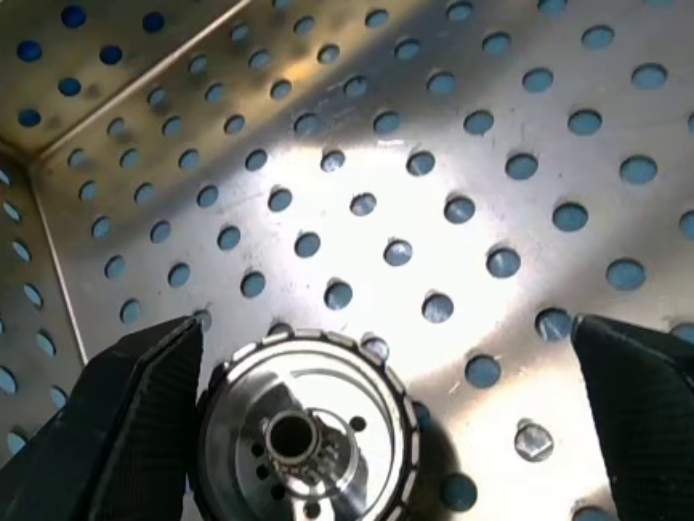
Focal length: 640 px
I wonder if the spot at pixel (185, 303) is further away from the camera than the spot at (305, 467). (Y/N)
Y
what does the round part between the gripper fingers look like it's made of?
shiny metal
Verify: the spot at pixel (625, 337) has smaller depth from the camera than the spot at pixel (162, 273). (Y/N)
Y
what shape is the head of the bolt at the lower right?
hexagonal
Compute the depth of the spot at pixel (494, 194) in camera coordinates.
137 mm
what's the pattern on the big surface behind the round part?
rows of holes
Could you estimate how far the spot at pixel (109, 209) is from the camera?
171 mm
